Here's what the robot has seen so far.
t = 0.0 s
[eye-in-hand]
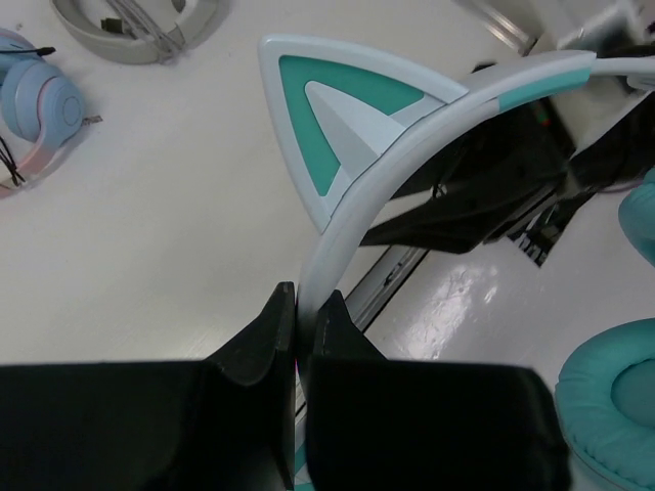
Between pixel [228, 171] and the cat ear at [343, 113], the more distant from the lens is pixel [228, 171].
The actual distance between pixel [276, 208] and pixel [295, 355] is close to 41.2 centimetres.
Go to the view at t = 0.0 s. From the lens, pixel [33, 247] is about 44.1 centimetres away.
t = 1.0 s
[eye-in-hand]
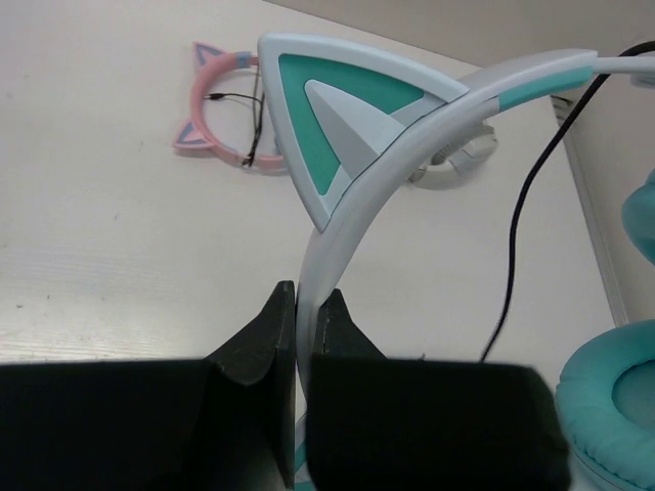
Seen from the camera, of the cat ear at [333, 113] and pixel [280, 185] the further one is pixel [280, 185].
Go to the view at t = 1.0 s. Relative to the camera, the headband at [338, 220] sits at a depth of 11.4 centimetres.
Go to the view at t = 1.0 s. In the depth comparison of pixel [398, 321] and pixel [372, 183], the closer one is pixel [372, 183].
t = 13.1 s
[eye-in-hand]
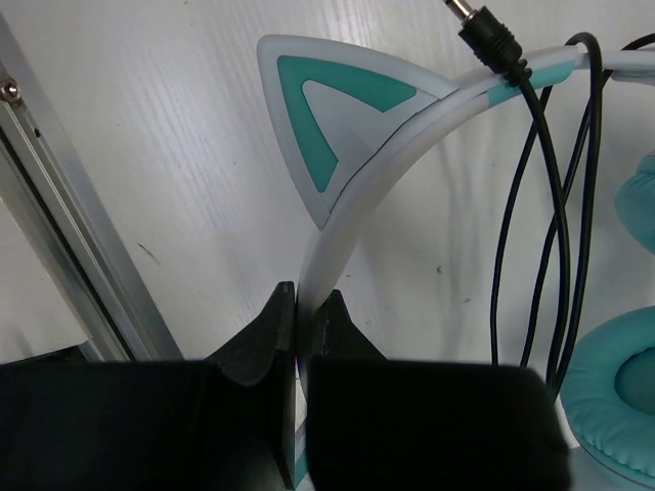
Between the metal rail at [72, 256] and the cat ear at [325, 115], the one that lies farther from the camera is the metal rail.
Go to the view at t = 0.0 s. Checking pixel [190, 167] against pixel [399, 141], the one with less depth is pixel [399, 141].
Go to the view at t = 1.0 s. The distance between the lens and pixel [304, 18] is 68.4 centimetres.
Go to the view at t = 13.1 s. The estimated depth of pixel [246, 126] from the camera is 19.1 centimetres.
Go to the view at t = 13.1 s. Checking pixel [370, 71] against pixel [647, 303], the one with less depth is pixel [370, 71].
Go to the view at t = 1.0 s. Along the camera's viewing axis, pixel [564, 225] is 74.3 centimetres out.
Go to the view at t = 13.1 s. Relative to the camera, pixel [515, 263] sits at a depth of 21.5 centimetres.
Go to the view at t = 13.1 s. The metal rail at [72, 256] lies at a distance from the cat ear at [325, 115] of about 19.4 centimetres.
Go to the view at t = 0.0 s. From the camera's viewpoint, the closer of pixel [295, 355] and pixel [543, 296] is pixel [295, 355].
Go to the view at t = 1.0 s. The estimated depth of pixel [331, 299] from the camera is 12.3 centimetres.
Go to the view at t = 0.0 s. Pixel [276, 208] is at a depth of 50.3 centimetres.
